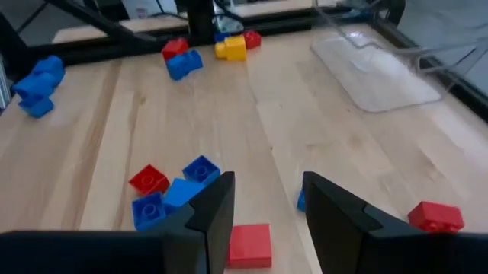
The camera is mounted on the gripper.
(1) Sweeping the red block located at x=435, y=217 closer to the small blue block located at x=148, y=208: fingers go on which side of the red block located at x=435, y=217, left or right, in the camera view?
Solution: Right
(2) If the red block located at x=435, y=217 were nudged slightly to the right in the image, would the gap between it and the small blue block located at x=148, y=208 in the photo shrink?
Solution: No
